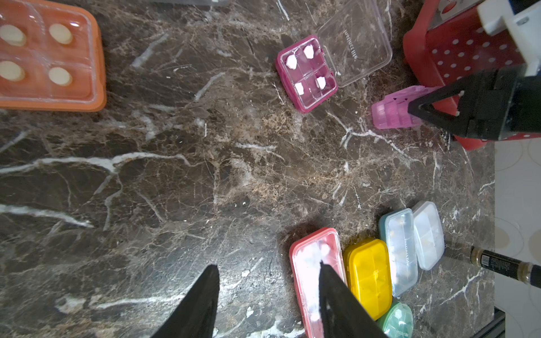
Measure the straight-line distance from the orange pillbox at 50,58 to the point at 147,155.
0.09 meters.
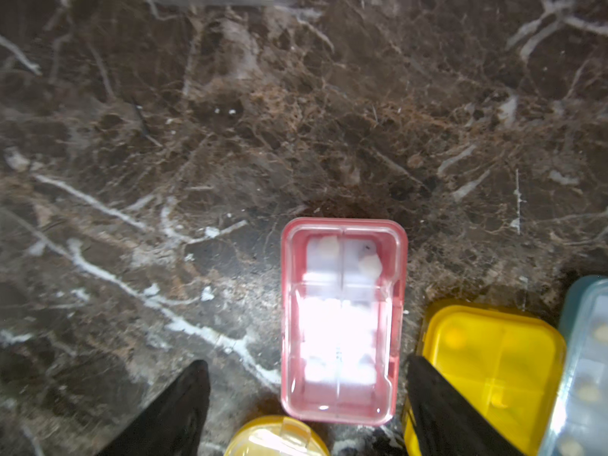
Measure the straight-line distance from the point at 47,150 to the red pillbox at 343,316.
0.21 meters.
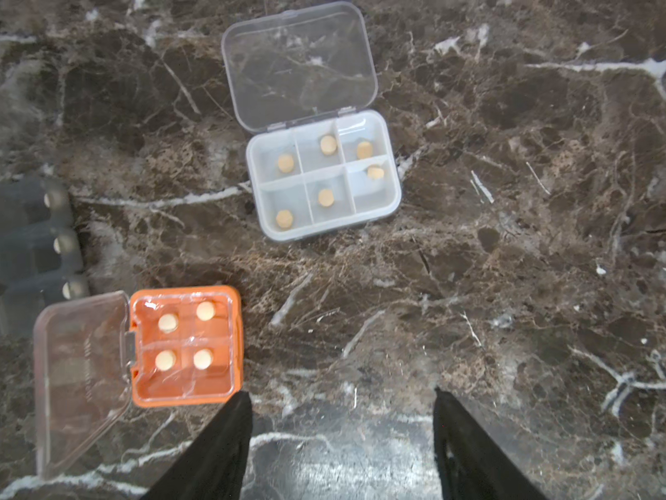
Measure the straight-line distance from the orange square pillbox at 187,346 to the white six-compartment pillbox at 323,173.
0.14 meters.
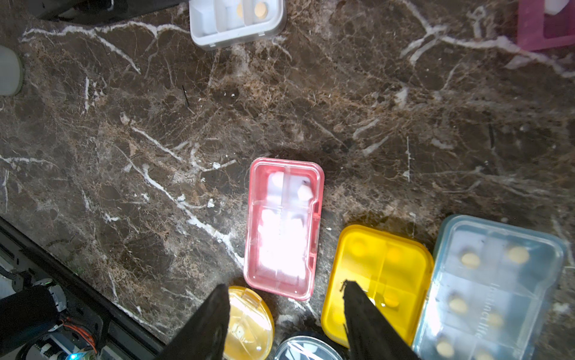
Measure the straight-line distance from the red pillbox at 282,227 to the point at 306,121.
0.09 meters.
